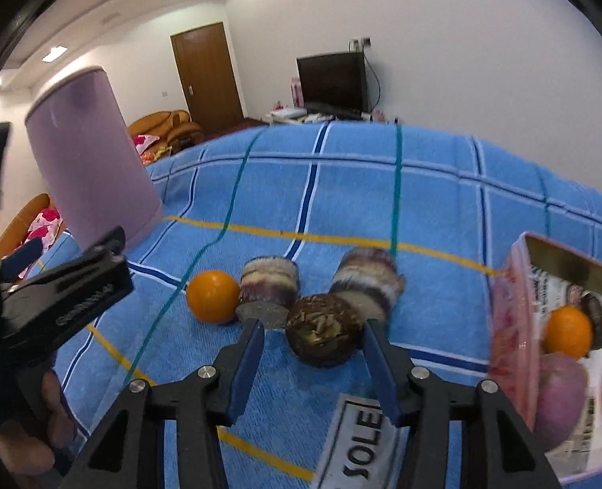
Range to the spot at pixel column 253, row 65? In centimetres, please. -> approx. 272.1 centimetres
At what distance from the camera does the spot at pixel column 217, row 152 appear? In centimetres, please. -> approx. 27.4 centimetres
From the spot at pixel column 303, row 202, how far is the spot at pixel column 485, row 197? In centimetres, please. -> approx. 16.5 centimetres
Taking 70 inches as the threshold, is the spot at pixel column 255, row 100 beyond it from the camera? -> yes
